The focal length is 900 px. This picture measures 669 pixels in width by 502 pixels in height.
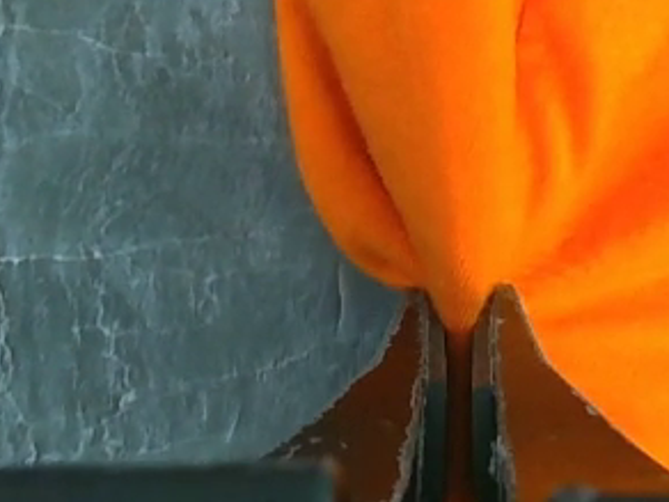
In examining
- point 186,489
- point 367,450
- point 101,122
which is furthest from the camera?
point 101,122

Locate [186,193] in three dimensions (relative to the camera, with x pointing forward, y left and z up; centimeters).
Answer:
(14.1, 2.2, 0.9)

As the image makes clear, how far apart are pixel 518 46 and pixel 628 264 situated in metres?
0.043

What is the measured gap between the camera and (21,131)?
0.439 feet

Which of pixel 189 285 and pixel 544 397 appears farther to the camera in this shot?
pixel 189 285

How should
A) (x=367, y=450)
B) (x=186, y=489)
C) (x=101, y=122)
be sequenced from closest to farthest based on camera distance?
1. (x=186, y=489)
2. (x=367, y=450)
3. (x=101, y=122)

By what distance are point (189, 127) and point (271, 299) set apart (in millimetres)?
30

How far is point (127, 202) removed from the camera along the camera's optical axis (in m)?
0.139

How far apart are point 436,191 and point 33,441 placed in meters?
0.069

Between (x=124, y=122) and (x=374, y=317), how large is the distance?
0.050 metres

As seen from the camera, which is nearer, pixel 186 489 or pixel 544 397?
pixel 186 489

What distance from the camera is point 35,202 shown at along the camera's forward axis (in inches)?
5.36

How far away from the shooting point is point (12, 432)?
0.140 meters

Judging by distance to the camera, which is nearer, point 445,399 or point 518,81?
point 445,399

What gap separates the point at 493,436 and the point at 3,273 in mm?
82

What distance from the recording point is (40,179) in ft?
0.445

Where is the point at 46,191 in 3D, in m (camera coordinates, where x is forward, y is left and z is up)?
(0.136, 0.041, 0.009)

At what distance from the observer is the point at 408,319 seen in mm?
123

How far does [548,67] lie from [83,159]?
7.6 centimetres

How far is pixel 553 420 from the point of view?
0.086 m

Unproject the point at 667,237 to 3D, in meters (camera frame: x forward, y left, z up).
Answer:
(0.154, -0.059, 0.002)

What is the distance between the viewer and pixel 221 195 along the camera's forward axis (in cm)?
14.3

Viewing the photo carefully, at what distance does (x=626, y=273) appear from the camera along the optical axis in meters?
0.154
